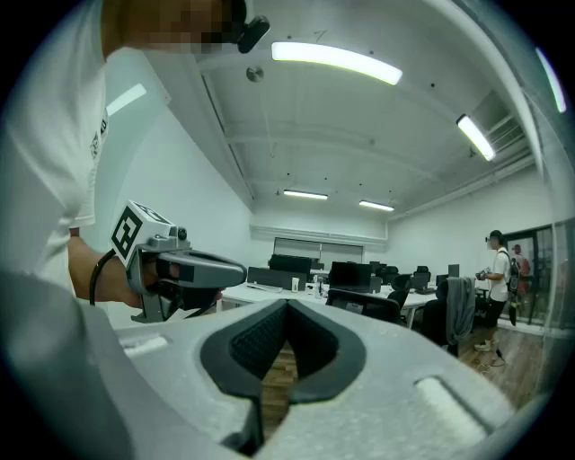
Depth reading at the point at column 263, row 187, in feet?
15.9
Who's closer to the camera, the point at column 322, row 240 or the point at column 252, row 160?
point at column 252, row 160
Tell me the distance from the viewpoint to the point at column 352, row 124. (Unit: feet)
6.9
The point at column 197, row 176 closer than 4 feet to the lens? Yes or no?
No
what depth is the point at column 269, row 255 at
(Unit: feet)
17.0
